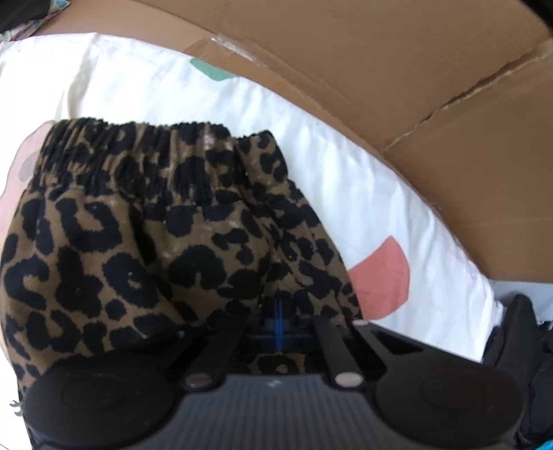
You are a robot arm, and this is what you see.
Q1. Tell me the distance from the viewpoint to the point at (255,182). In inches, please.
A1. 5.8 inches.

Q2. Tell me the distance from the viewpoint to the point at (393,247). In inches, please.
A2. 6.8 inches.

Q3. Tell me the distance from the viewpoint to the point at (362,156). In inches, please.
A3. 7.2 inches.

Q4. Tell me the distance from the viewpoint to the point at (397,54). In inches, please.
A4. 4.9 inches.

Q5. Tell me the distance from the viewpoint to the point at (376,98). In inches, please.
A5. 6.6 inches.

